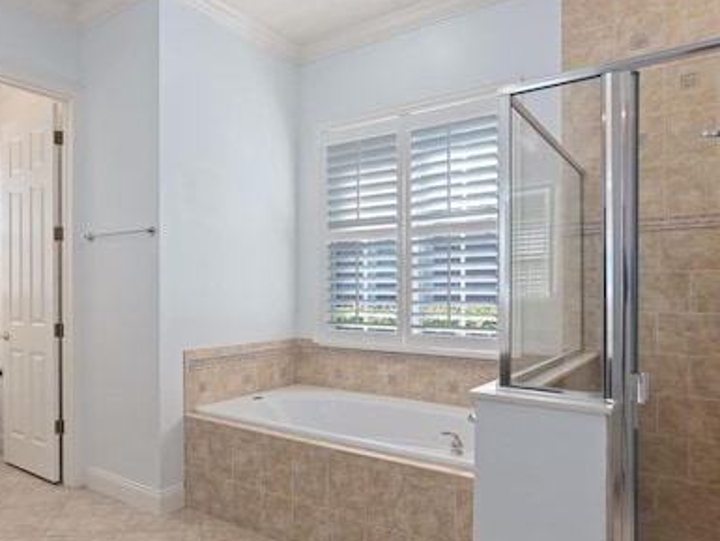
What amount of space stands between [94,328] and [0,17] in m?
1.70

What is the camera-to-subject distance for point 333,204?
3.68m

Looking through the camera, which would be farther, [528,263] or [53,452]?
[53,452]

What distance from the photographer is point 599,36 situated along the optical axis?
2915 mm

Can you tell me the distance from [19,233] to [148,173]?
3.73 ft

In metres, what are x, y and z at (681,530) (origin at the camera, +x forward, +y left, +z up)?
(1.72, -0.89, -0.74)

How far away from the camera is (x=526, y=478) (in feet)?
5.43

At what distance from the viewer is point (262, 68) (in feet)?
11.5

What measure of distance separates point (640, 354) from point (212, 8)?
2.72 m

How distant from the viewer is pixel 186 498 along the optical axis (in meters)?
2.81

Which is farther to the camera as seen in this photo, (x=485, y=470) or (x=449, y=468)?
(x=449, y=468)

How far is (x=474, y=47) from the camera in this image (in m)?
3.20

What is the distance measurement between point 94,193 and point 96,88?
60cm

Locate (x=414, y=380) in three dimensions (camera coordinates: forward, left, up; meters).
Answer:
(3.32, -0.29, -0.65)

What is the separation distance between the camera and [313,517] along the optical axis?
242 cm

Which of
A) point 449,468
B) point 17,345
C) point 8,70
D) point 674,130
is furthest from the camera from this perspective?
point 17,345

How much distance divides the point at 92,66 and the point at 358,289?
205cm

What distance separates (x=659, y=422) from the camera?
1715 millimetres

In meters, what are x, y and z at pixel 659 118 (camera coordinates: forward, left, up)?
(1.68, -0.79, 0.40)

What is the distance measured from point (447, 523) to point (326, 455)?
1.85ft

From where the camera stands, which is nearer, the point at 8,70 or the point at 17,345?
the point at 8,70

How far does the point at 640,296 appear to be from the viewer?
5.44 feet

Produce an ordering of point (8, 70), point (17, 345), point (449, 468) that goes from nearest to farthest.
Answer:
point (449, 468), point (8, 70), point (17, 345)
